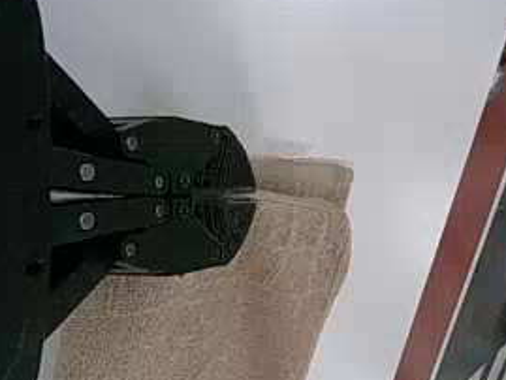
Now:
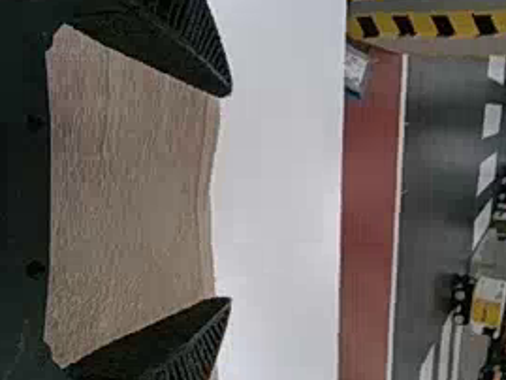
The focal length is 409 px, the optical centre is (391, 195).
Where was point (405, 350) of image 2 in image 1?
[454, 360]
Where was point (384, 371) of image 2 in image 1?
[428, 373]
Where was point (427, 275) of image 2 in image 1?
[499, 294]
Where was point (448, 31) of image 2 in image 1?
out of view
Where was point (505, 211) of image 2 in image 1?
out of view
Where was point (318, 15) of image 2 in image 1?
[466, 74]
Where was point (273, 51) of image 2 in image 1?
[413, 110]
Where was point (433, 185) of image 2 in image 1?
out of view
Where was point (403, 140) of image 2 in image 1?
out of view
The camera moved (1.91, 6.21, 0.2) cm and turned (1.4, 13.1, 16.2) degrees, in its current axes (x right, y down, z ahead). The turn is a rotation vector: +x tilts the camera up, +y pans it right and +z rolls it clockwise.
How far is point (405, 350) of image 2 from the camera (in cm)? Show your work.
In image 1: (454, 360)
Lens distortion: small
Corrected for the turn = (454, 360) rotated by (-1.4, -13.1, -16.2) degrees = (406, 357)
Parallax in y = 357 - 350 = 7 px, too small to triangulate
Depth by eye ~ 378.2 cm
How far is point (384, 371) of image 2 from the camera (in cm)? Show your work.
In image 1: (428, 373)
Lens distortion: small
Corrected for the turn = (428, 373) rotated by (-1.4, -13.1, -16.2) degrees = (385, 379)
Parallax in y = 379 - 371 = 8 px, too small to triangulate
Depth by eye ~ 332.0 cm
